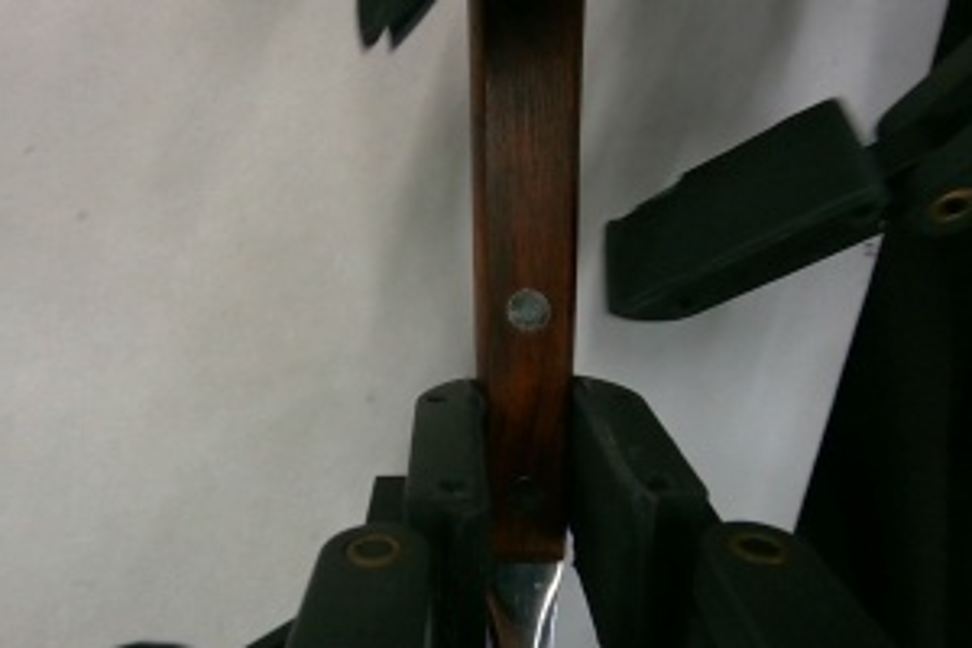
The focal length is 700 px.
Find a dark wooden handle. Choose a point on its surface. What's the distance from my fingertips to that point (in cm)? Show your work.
Where the fingertips would meet: at (530, 429), depth ≈ 11.2 cm
Dark wooden handle: at (516, 183), depth ≈ 8.2 cm
Forward = object depth − fingertip depth = 8.2 − 11.2 = -3.0 cm
Right of the fingertips ≈ -0.4 cm
Down from the fingertips ≈ -3.1 cm
Distance = √(forward² + right² + down²) = √((-3.0)² + (-0.4)² + (-3.1)²) = 4.3 cm
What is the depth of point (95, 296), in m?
0.115
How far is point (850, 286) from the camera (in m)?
0.144
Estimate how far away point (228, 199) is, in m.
0.120
